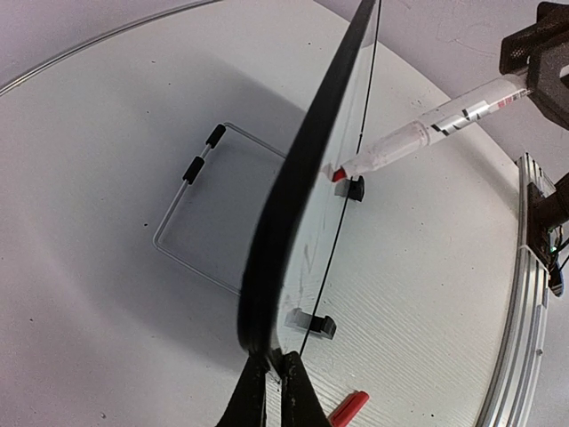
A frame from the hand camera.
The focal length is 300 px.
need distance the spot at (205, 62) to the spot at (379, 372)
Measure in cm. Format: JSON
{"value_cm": 42.8}

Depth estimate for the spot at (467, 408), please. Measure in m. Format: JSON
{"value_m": 0.245}

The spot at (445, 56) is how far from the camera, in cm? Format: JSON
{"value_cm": 53.6}

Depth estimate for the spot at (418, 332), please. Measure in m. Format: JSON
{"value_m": 0.277}

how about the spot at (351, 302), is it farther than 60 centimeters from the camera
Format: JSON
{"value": false}

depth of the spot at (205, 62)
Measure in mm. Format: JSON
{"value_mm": 381}

